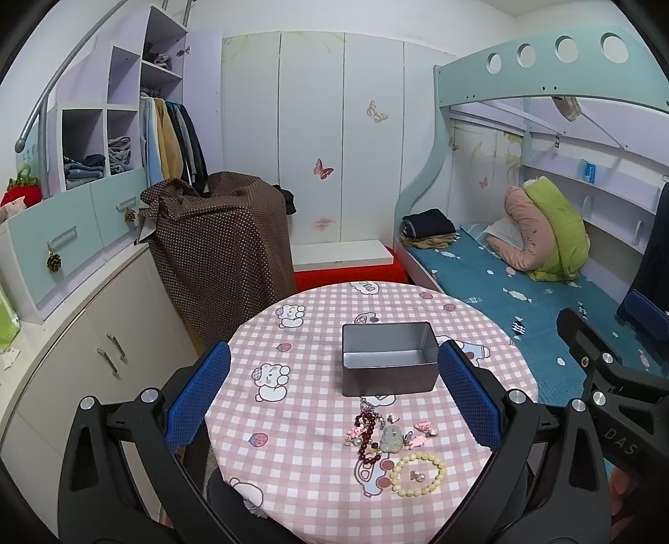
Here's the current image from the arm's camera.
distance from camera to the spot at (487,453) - 22.9cm
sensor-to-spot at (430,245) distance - 149.4cm
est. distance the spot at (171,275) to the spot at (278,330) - 71.4cm
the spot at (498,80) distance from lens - 75.5cm
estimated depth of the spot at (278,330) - 48.6cm
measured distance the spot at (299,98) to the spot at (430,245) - 120.8cm
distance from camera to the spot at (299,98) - 128.2cm
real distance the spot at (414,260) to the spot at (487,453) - 128.9cm
